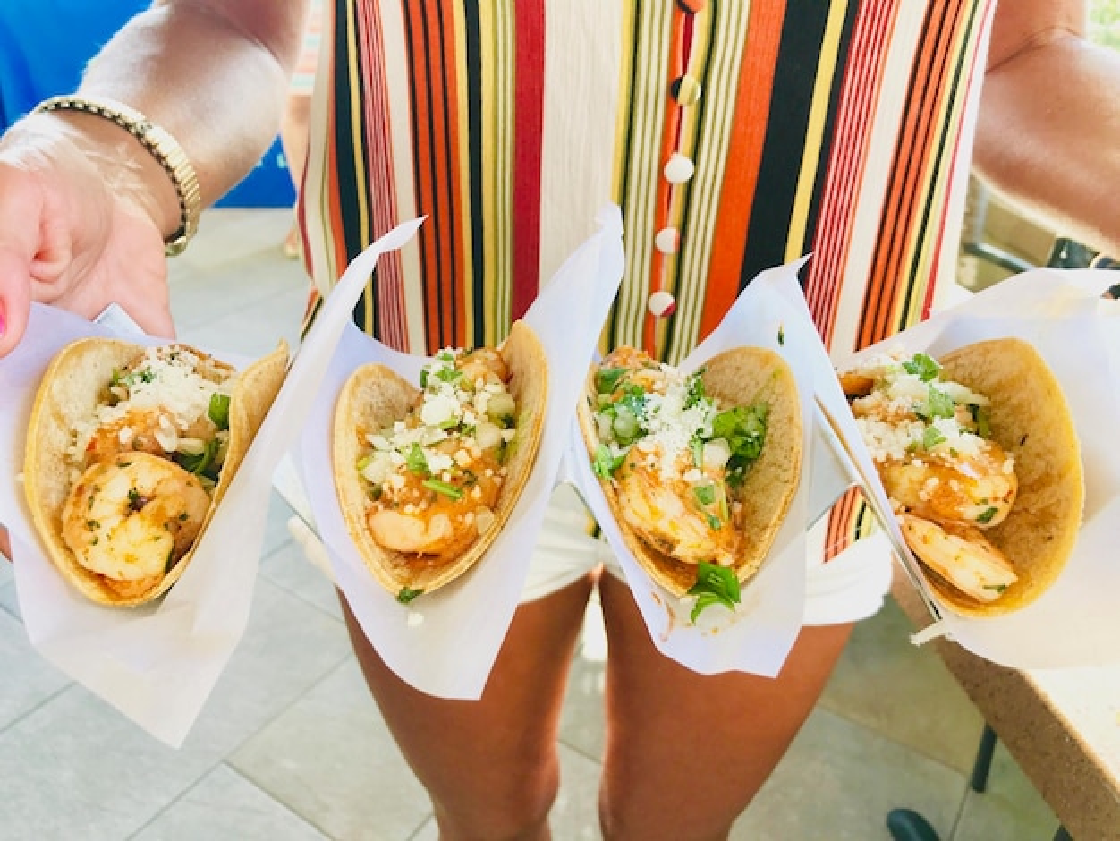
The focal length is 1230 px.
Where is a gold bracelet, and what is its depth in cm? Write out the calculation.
Position in the image: (156, 151)
Opposite edges: (92, 97), (199, 215)
Size in pixels = sqrt((199 - 92)^2 + (215 - 97)^2) = 159 px
Real size ≈ 7.5 cm
Depth = focal length * real size / size in pixels = 1230 * 7.5 / 159 = 58.0 cm
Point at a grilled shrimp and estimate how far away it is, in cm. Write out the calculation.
Position in the image: (133, 516)
Opposite edges: (65, 539), (206, 492)
Size in pixels = sqrt((206 - 65)^2 + (539 - 492)^2) = 149 px
Real size ≈ 6.0 cm
Depth = focal length * real size / size in pixels = 1230 * 6.0 / 149 = 49.5 cm
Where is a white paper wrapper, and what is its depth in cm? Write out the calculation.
Position in the image: (496, 582)
Opposite edges: (392, 668), (607, 210)
Size in pixels = sqrt((607 - 392)^2 + (668 - 210)^2) = 506 px
Real size ≈ 19.9 cm
Depth = focal length * real size / size in pixels = 1230 * 19.9 / 506 = 48.4 cm
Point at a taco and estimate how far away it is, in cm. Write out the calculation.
Position in the image: (439, 457)
Opposite edges: (371, 571), (517, 321)
Size in pixels = sqrt((517 - 371)^2 + (571 - 321)^2) = 290 px
Real size ≈ 12.3 cm
Depth = focal length * real size / size in pixels = 1230 * 12.3 / 290 = 52.2 cm
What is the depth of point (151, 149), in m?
0.577
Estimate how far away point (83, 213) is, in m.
0.514
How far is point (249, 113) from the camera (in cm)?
63.4
